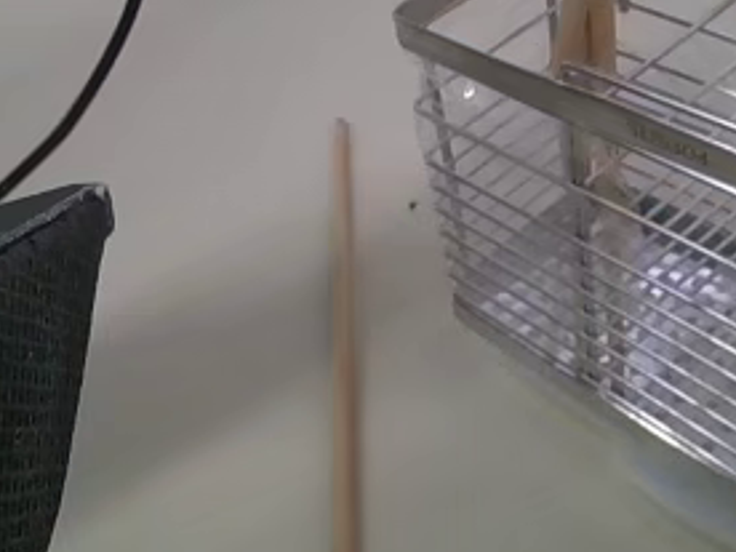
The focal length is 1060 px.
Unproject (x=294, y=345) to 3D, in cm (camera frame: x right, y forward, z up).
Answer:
(-2.8, 40.3, -2.6)

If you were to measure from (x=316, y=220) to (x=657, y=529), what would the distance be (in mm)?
197

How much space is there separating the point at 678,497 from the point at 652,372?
39 mm

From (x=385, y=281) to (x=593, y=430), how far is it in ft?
0.349

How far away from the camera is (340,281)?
1.379 ft

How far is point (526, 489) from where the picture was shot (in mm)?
340

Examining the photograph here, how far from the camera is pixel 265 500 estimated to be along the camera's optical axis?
0.354 meters

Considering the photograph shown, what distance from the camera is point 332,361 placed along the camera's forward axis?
394mm

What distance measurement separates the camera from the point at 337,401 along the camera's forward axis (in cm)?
37.7

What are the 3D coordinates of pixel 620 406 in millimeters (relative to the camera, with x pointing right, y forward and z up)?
(80, 345, -41)

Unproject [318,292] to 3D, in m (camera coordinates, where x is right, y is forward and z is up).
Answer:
(-0.020, 0.422, -0.006)

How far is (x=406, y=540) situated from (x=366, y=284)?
0.116 metres

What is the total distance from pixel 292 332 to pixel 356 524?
0.090 meters

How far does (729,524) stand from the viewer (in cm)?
31.7

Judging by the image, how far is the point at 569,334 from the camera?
0.369 meters

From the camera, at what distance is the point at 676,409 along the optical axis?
341mm

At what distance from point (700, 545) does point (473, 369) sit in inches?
3.82

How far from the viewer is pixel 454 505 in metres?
0.341
